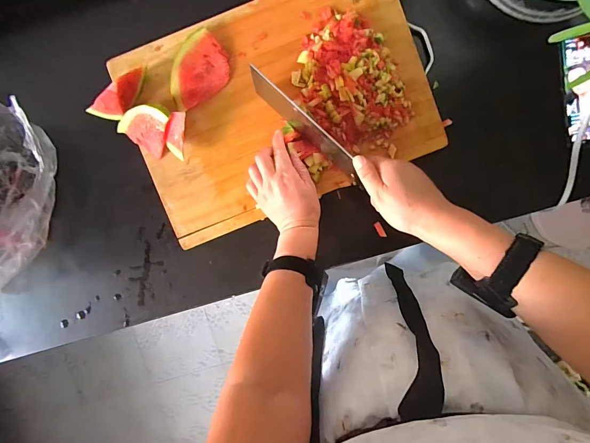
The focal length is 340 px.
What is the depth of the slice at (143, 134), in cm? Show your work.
Edge pixels: (119, 121), (163, 152)
Real size ≈ 7.6 cm
Size in pixels = √((163 - 119)² + (152 - 121)²) = 54 px
Distance = focal length · real size / size in pixels = 340 · 7.6 / 54 = 47.9 cm
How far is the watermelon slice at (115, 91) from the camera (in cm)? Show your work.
Edge pixels: (145, 69), (99, 117)
Real size ≈ 9.2 cm
Size in pixels = √((145 - 99)² + (117 - 69)²) = 66 px
Distance = focal length · real size / size in pixels = 340 · 9.2 / 66 = 47.4 cm
